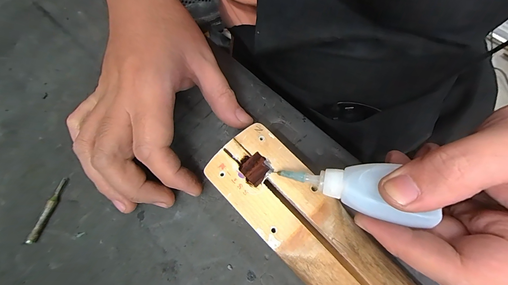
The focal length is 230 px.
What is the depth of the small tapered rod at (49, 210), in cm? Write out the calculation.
Opposite edges: (66, 177), (29, 244)
Physical span ≈ 6.0 cm
Apparent span = sqrt((66 - 29)^2 + (244 - 177)^2) = 77 px
Distance = focal length * physical span / apparent span = 230 * 6.0 / 77 = 17.9 cm
